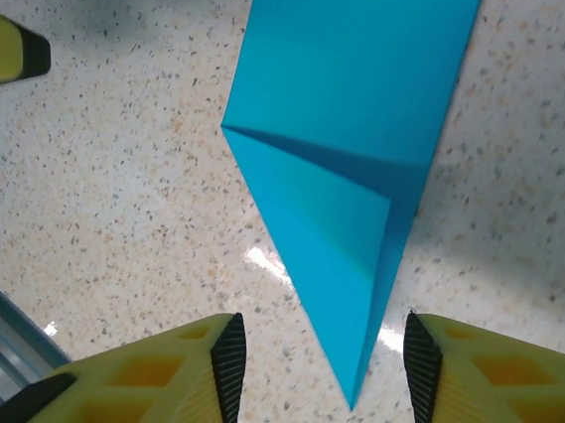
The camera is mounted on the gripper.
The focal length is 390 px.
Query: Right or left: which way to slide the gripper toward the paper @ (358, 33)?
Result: right
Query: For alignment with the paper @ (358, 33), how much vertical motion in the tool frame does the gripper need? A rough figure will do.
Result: 6cm up
